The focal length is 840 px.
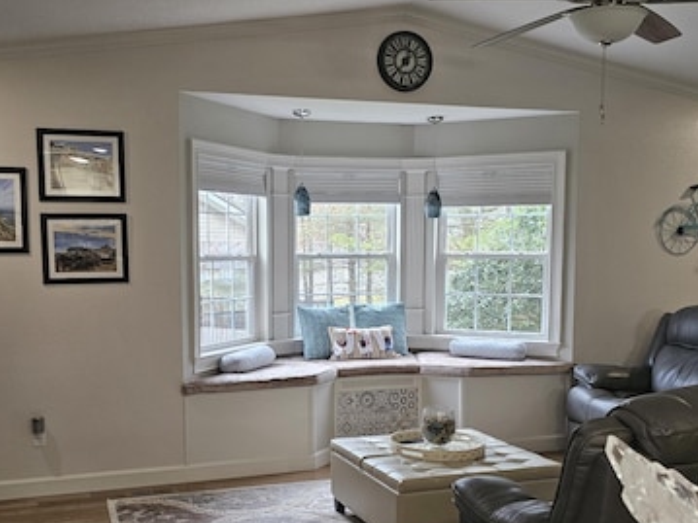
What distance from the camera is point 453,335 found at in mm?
6591

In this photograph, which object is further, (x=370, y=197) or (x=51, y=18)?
(x=370, y=197)

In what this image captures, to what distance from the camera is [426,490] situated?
3742 millimetres

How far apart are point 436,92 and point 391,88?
12.9 inches

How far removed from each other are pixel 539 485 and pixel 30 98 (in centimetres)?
344

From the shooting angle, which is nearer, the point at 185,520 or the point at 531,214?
the point at 185,520

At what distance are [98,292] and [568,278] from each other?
332 centimetres

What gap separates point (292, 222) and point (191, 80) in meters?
1.50

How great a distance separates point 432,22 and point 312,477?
3035 mm

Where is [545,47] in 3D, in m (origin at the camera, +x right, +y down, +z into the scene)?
(1.32, -1.44, 5.95)

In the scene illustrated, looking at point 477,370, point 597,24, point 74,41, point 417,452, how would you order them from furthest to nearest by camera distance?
point 477,370 > point 74,41 > point 417,452 > point 597,24

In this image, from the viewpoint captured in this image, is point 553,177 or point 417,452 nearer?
point 417,452

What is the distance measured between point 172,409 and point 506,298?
276 cm

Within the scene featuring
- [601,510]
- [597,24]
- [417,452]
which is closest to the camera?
[601,510]

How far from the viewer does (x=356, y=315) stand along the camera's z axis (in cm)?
633

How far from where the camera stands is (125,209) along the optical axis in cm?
494

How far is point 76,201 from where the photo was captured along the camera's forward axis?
4821 millimetres

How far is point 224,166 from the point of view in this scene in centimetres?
566

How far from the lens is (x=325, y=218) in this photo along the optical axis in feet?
21.1

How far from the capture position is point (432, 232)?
662 centimetres

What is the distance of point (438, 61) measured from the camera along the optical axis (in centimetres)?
569

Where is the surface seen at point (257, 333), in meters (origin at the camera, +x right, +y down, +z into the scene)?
(-0.67, 0.53, 6.06)

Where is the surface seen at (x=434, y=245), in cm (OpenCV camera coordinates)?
(66, -11, 661)
